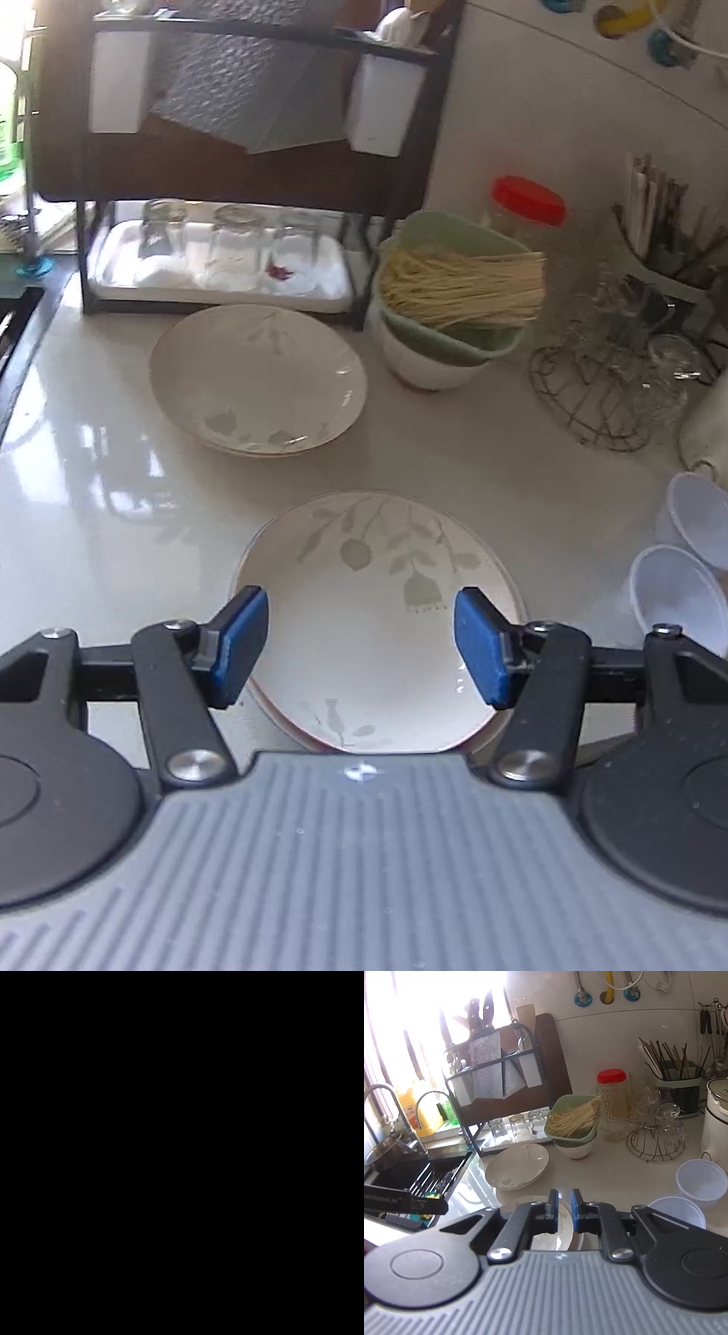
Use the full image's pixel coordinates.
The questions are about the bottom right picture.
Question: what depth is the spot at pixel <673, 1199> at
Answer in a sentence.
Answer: The camera is separated from the spot at pixel <673, 1199> by 12.6 inches.

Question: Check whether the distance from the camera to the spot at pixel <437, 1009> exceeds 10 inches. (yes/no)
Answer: Yes

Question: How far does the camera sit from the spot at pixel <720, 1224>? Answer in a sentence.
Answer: The z-distance from the camera to the spot at pixel <720, 1224> is 10.9 inches.

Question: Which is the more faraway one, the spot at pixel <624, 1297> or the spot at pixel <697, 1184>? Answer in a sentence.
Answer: Between the spot at pixel <624, 1297> and the spot at pixel <697, 1184>, the one lying at greater depth is the spot at pixel <697, 1184>.

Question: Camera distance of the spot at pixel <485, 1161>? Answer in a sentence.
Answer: By my estimate, the spot at pixel <485, 1161> is 26.7 inches from the camera.

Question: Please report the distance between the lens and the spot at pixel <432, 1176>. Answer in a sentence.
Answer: The depth at the spot at pixel <432, 1176> is 32.6 inches.

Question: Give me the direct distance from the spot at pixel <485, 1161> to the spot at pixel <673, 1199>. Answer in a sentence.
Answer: The actual distance between the spot at pixel <485, 1161> and the spot at pixel <673, 1199> is close to 22.3 inches.

